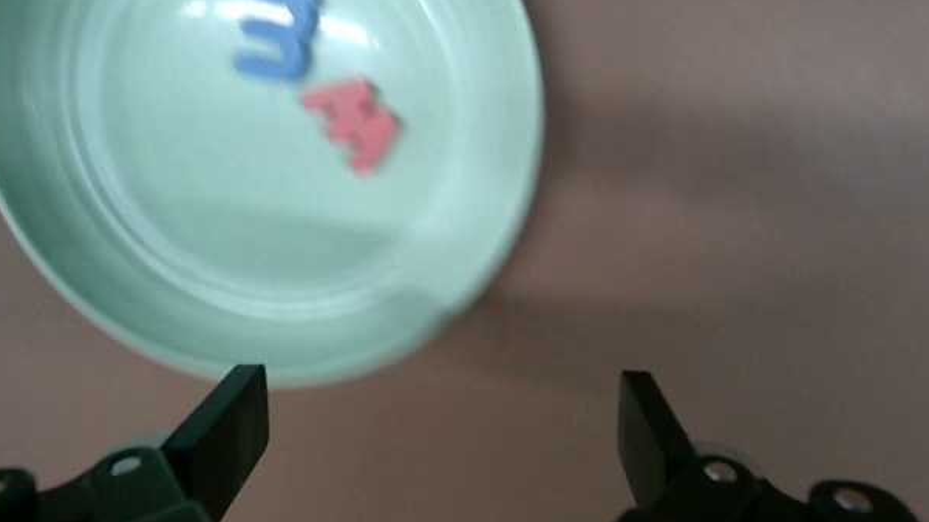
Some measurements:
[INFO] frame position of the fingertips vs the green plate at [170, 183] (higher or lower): Lower.
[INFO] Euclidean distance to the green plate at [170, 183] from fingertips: 14.2 cm.
